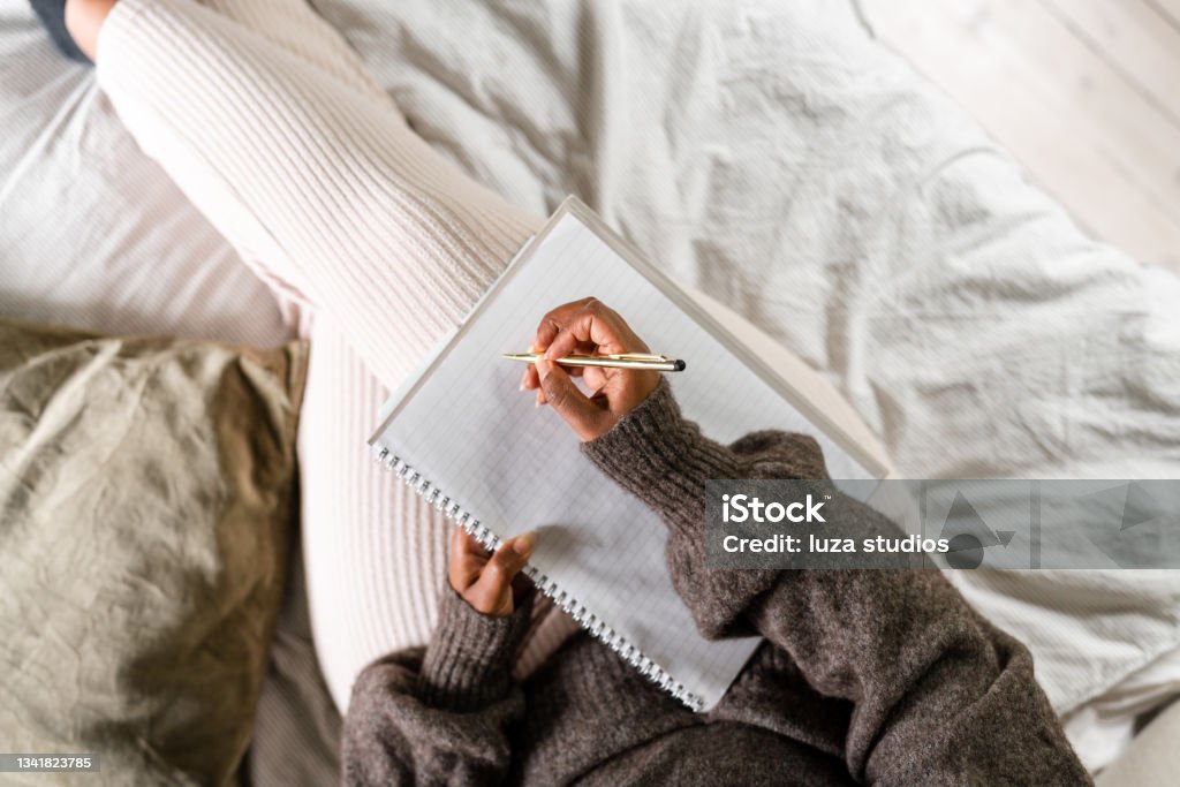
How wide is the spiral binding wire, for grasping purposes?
1.0 centimetres

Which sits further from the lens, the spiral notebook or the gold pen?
the spiral notebook

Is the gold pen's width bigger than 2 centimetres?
nope

